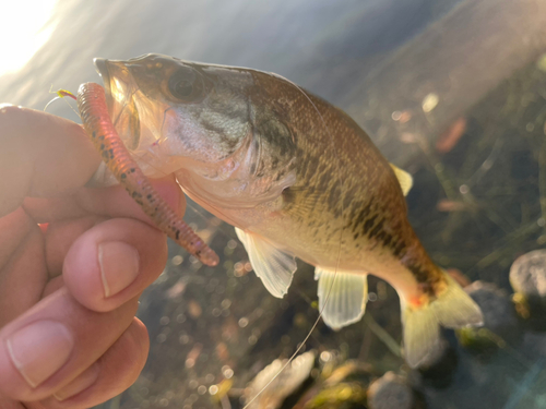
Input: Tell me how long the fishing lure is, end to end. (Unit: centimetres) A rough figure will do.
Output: 6
